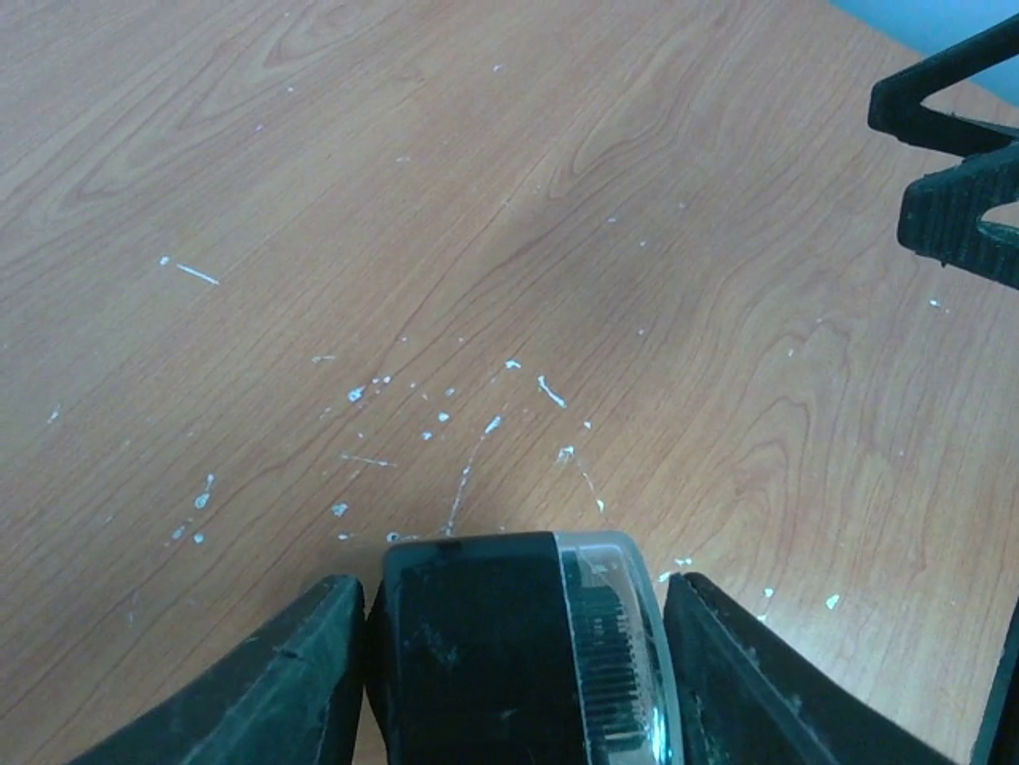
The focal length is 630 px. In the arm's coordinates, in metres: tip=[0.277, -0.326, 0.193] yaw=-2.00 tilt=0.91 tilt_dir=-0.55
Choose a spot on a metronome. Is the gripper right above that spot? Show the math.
Metronome: pixel (476, 652)
Going straight down, the gripper lands at: (513, 612)
Gap right in the image ~ -0.007 m
Gap up in the image ~ -0.006 m
Image right, in the arm's axes = (cos(yaw), sin(yaw)) = (cos(-2.00), sin(-2.00)) = (-0.416, -0.909)
Image up, in the arm's axes = (-sin(yaw), cos(yaw)) = (0.909, -0.416)
Move = gap right * image right + gap up * image up = -0.007 * (-0.416, -0.909) + (-0.006) * (0.909, -0.416) = (-0.003, 0.009) m
New position = tip + move = (0.277, -0.326) + (-0.003, 0.009) = (0.274, -0.317) m
Distance to move = sqrt((-0.003)**2 + 0.009**2) = 0.009 m
Lined up (within 0.02 m)? 0.009 < 0.02, so yes
